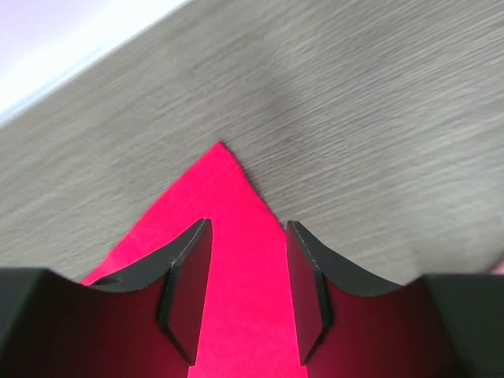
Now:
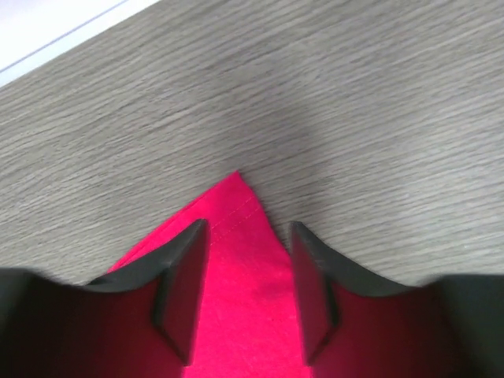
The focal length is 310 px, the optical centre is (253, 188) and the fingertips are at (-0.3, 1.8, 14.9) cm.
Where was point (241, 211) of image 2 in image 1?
[225, 171]
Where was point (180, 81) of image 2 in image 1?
[174, 78]
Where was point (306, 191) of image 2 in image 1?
[273, 151]
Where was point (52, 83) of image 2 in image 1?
[81, 90]
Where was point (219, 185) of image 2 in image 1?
[207, 154]
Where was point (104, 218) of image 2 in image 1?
[122, 190]
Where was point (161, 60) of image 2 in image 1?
[160, 64]
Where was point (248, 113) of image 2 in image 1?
[225, 96]
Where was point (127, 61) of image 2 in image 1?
[134, 67]
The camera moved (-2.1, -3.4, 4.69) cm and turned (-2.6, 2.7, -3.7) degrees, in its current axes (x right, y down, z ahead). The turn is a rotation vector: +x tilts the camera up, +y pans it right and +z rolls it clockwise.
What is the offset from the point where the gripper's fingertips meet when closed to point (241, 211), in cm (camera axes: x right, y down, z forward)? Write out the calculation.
In image 1: (225, 171)
Lens distortion: small
Corrected for the turn = (225, 171) rotated by (2.6, -2.7, 3.7) degrees = (212, 154)
Shift in y = 154 - 211 = -57 px
Pixels from centre = 154 - 188 = -34 px
Depth = (focal length · move down - pixels from centre · move ahead) / shift = (310 · (-3.4) - (-34) · 4.69) / (-57) = (-1054 - (-159.46)) / (-57) = -894.54 / (-57) = 15.7 cm
Right of the camera = (x - centre x) · depth / focal length = (241 - 253) · 15.7 / 310 = -0.6 cm
Down from the camera = (y - centre y) · depth / focal length = (211 - 188) · 15.7 / 310 = 1.2 cm
From the fingertips = (right, down, depth) - fingertips = (-0.6, 1.2, 15.7) - (-0.3, 1.8, 14.9) = (-0.3, -0.6, 0.8) cm
Is that point where the fingertips would close? maybe
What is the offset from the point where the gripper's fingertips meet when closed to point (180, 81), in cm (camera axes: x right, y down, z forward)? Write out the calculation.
In image 1: (174, 78)
Lens distortion: small
Corrected for the turn = (174, 78) rotated by (2.6, -2.7, 3.7) degrees = (165, 55)
Shift in y = 55 - 81 = -26 px
Pixels from centre = 55 - 188 = -133 px
Depth = (focal length · move down - pixels from centre · move ahead) / shift = (310 · (-3.4) - (-133) · 4.69) / (-26) = (-1054 - (-623.77)) / (-26) = -430.23 / (-26) = 16.5 cm
Right of the camera = (x - centre x) · depth / focal length = (180 - 253) · 16.5 / 310 = -3.9 cm
Down from the camera = (y - centre y) · depth / focal length = (81 - 188) · 16.5 / 310 = -5.7 cm
From the fingertips = (right, down, depth) - fingertips = (-3.9, -5.7, 16.5) - (-0.3, 1.8, 14.9) = (-3.6, -7.5, 1.6) cm
Is that point where the fingertips would close? no
